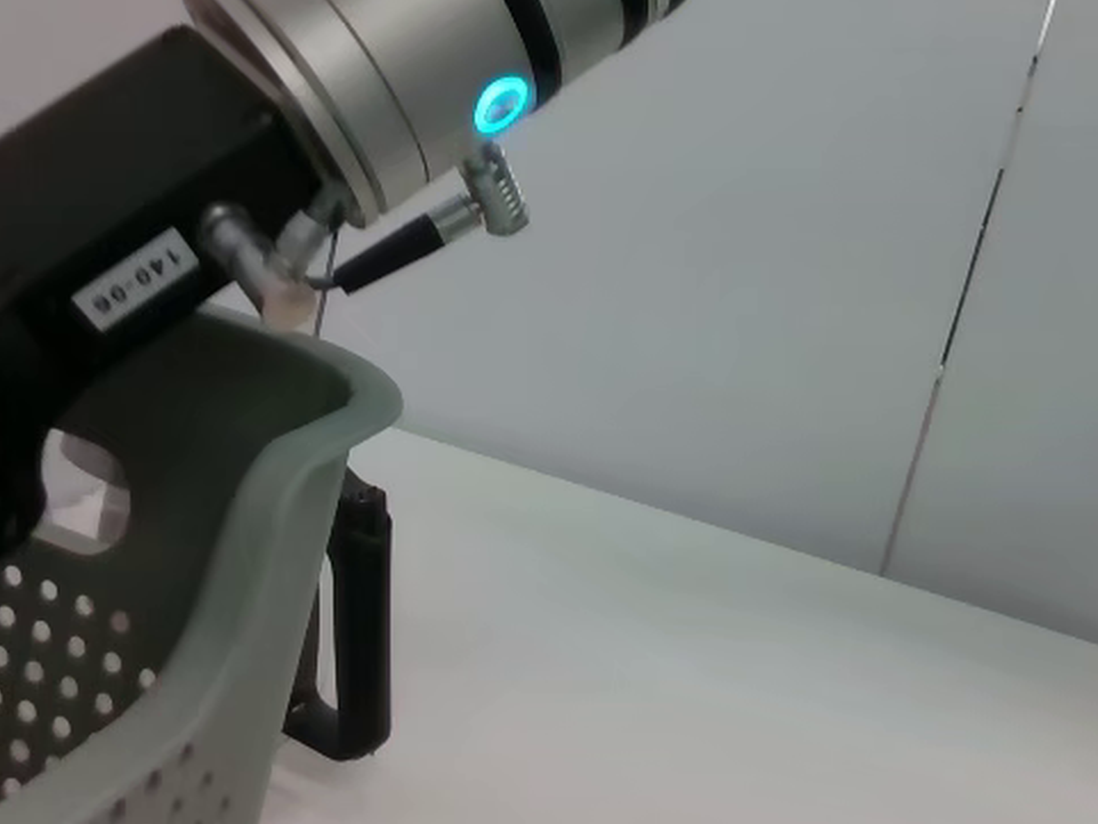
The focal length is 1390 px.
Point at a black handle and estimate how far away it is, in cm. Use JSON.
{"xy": [345, 733], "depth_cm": 46.2}
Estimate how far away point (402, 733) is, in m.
0.525
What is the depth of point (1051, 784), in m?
0.621
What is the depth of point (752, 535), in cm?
87.0
